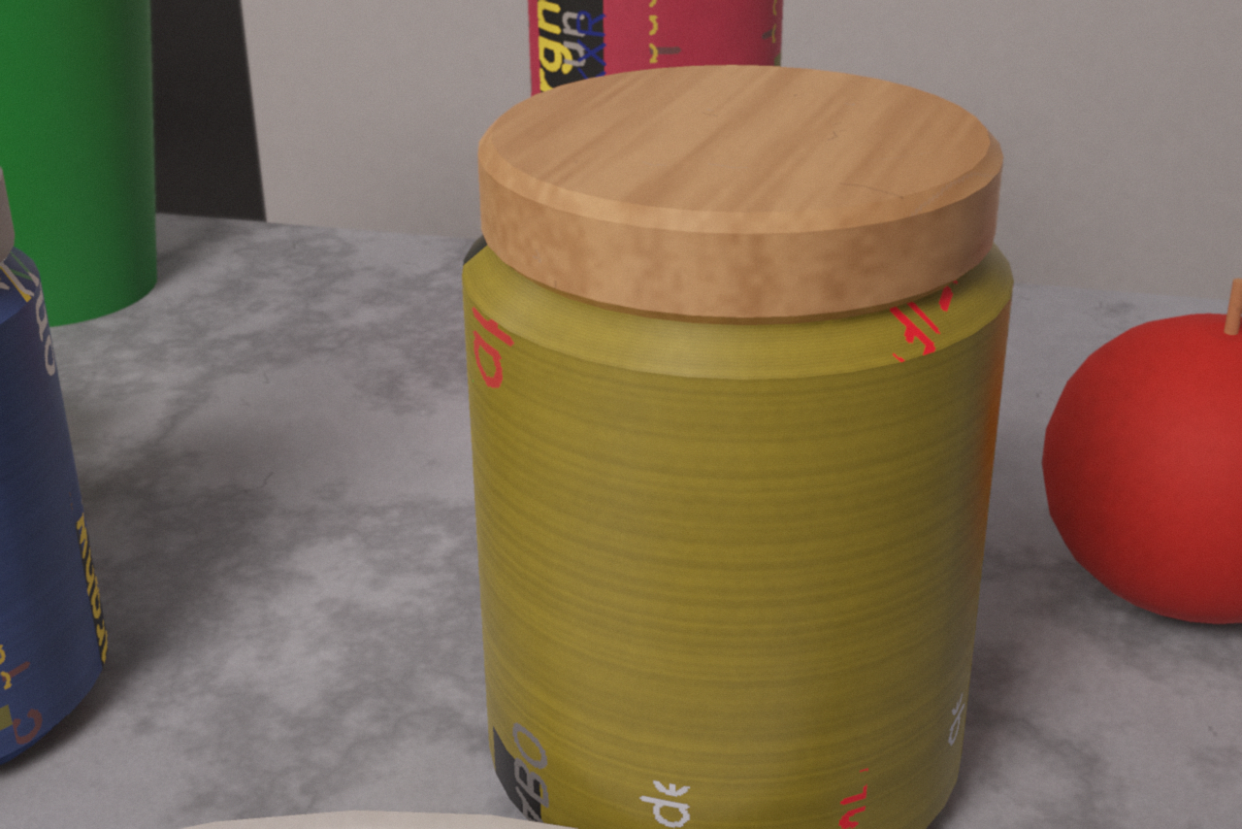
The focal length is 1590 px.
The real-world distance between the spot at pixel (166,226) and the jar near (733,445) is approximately 354 mm.
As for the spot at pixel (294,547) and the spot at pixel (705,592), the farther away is the spot at pixel (294,547).
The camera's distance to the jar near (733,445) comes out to 202 mm.
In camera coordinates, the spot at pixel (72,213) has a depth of 426 mm.
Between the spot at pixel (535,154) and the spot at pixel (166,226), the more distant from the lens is the spot at pixel (166,226).
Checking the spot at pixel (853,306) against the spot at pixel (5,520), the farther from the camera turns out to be the spot at pixel (5,520).
